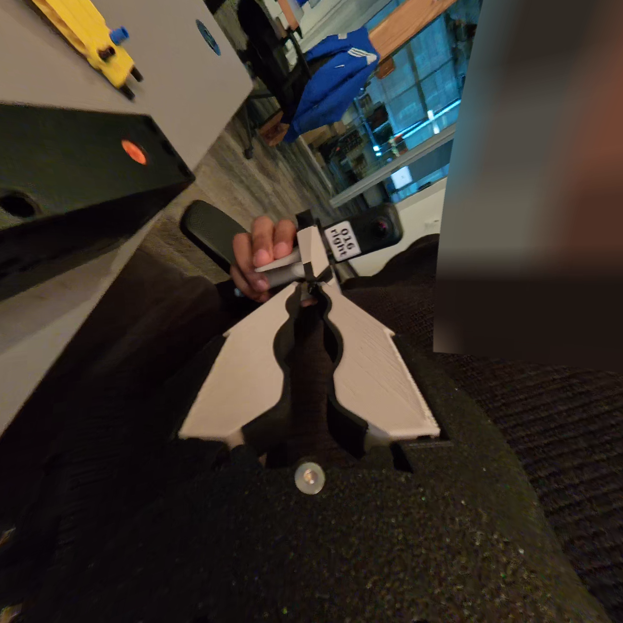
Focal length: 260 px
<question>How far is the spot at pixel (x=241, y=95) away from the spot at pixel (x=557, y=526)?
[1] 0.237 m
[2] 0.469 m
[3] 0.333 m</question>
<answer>[2] 0.469 m</answer>
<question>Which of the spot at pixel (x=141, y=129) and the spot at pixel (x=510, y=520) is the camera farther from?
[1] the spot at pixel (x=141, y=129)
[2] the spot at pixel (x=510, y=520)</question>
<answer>[1] the spot at pixel (x=141, y=129)</answer>
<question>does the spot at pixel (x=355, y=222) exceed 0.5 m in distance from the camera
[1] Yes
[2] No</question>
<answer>[2] No</answer>
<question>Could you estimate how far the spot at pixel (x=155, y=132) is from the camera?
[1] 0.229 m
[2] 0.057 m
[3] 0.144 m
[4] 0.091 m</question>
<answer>[4] 0.091 m</answer>
